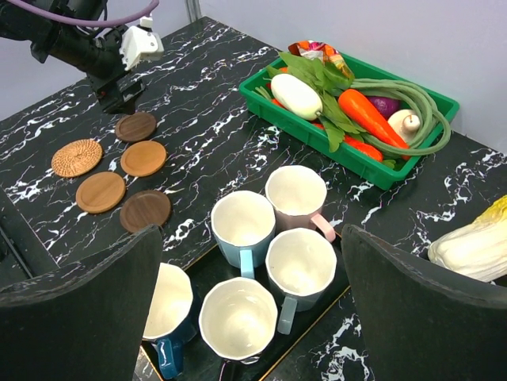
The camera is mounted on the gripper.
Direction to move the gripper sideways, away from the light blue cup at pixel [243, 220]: right.
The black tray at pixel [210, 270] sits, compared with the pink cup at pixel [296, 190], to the left in the photo.
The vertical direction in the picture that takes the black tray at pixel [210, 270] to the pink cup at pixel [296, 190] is up.
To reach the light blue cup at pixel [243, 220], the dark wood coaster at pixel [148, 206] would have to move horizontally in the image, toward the right.
